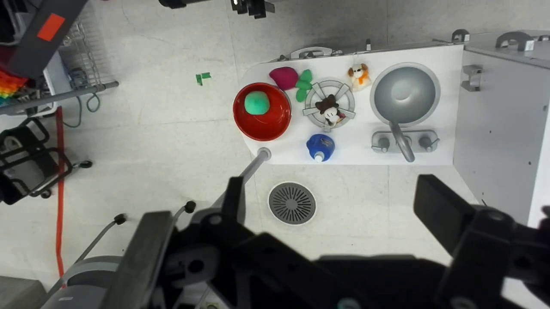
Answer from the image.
- At which pixel can you see the faucet, and how far away, in metres? Answer in JSON.
- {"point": [403, 143], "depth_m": 0.69}
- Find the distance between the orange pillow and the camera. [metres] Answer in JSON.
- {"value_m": null}
- quick check: the spot at x=215, y=186 or the spot at x=79, y=91 closer to cam? Answer in JSON.
- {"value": "spot at x=79, y=91"}
